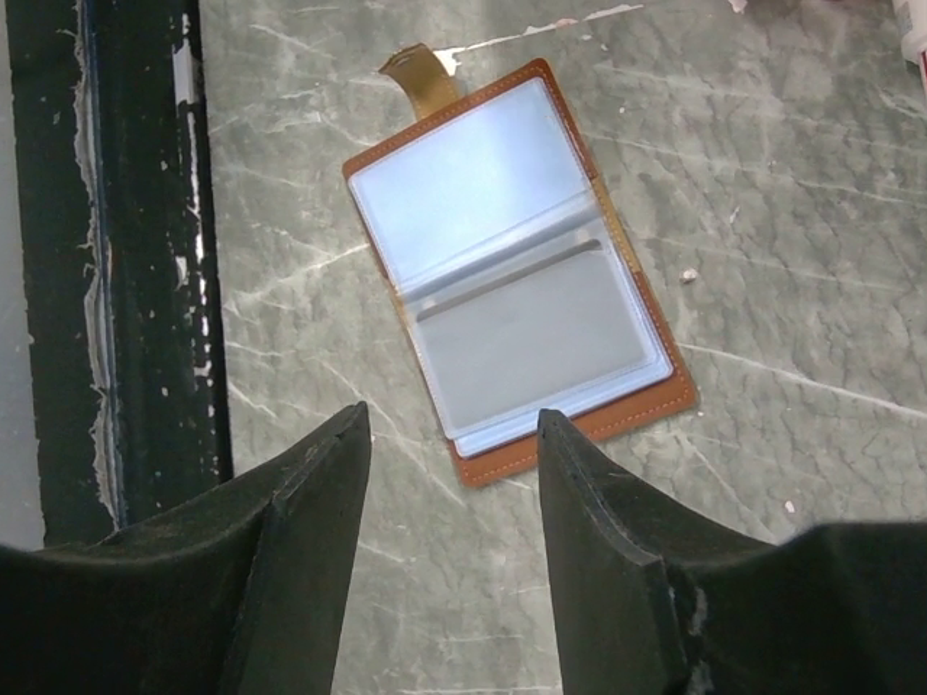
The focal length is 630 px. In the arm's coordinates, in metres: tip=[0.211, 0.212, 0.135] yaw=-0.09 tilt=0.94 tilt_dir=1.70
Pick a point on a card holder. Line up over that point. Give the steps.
Card holder: pixel (510, 268)
Going straight down, the gripper lands at: (543, 400)
Error right in the image ~ -0.013 m
Error up in the image ~ 0.056 m
Image right, in the arm's axes = (cos(yaw), sin(yaw)) = (cos(-0.09), sin(-0.09)) = (0.996, -0.090)
Image up, in the arm's axes = (-sin(yaw), cos(yaw)) = (0.090, 0.996)
Move = error right * image right + error up * image up = -0.013 * (0.996, -0.090) + 0.056 * (0.090, 0.996) = (-0.008, 0.057) m
Goal = tip + move = (0.211, 0.212) + (-0.008, 0.057) = (0.203, 0.269) m
Length of the move = sqrt((-0.008)**2 + 0.057**2) = 0.058 m
Lined up before the move (within 0.02 m)? 0.058 >= 0.02, so no
